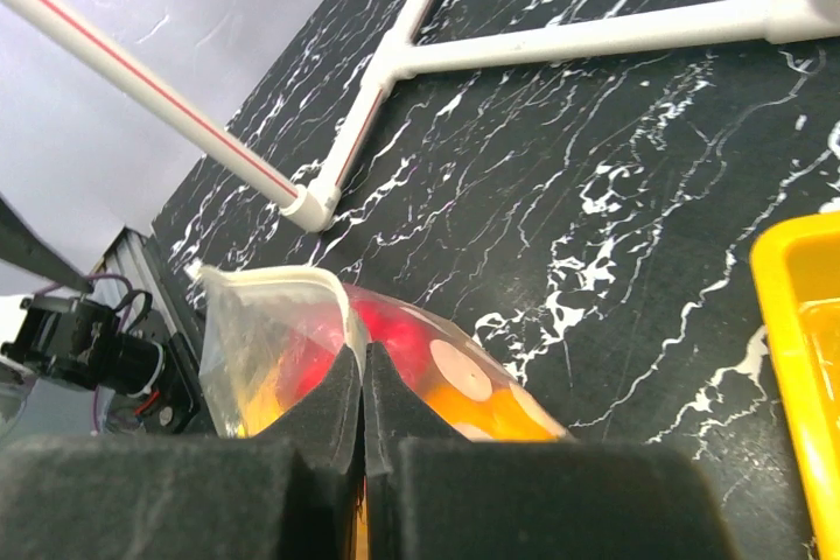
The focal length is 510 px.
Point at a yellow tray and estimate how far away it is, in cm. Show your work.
Position in the image: (806, 257)
Opposite edges: (807, 217), (807, 503)
Apparent span = 503 − 217 = 286 px
Physical span ≈ 11.7 cm
Distance = focal length × physical span / apparent span = 510 × 11.7 / 286 = 20.9 cm
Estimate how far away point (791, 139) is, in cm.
29.1
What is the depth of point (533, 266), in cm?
35.6
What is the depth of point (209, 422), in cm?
49.7
